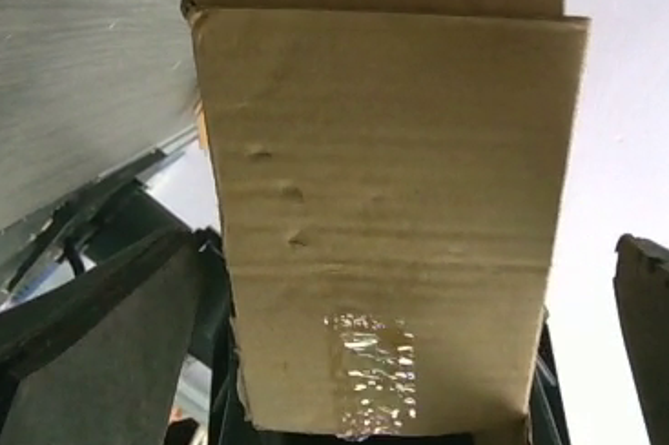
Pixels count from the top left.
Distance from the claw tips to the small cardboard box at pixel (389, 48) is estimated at 65 millimetres.
